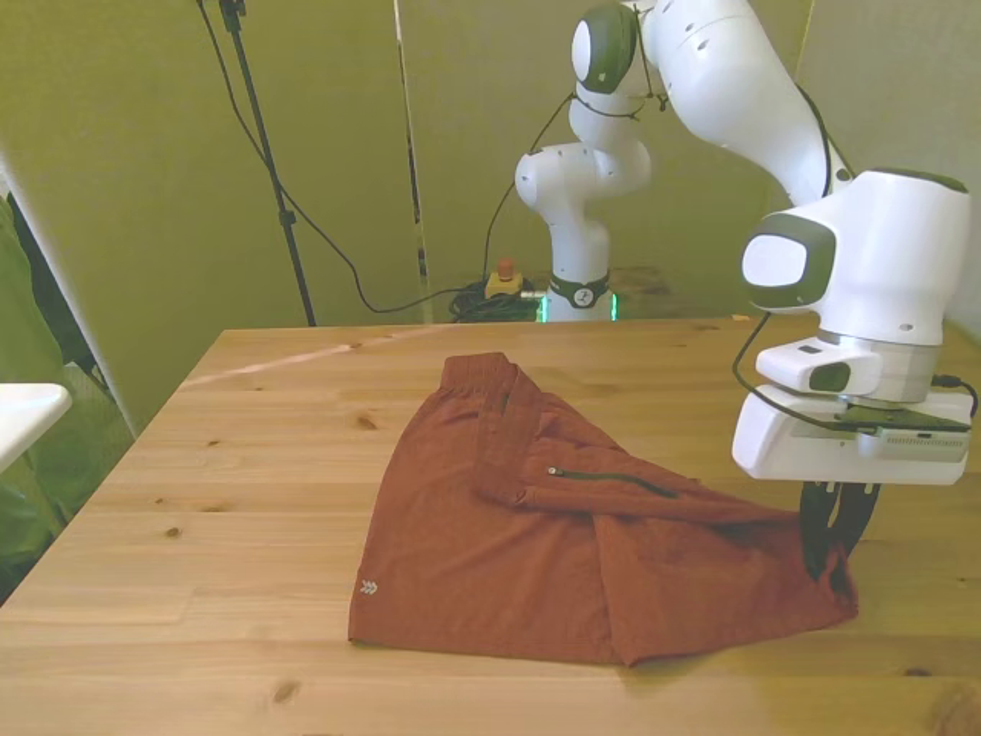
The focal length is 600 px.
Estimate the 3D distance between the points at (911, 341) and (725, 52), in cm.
33.2
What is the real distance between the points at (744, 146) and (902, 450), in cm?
34.5
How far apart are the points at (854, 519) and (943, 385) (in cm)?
13.4
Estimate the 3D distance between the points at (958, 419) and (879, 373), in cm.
10.8
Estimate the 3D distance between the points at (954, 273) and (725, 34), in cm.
32.0
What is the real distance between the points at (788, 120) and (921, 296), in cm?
26.0
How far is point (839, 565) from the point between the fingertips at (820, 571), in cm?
1.8
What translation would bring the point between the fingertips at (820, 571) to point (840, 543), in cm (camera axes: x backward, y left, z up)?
1.6, -0.9, 3.0
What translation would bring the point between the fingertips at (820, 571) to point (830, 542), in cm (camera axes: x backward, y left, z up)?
1.9, 0.2, 3.2
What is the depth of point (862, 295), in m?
0.466
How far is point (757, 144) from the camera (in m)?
0.638
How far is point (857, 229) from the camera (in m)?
0.469
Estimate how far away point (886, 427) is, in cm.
49.8
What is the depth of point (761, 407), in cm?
49.0
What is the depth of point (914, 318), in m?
0.451
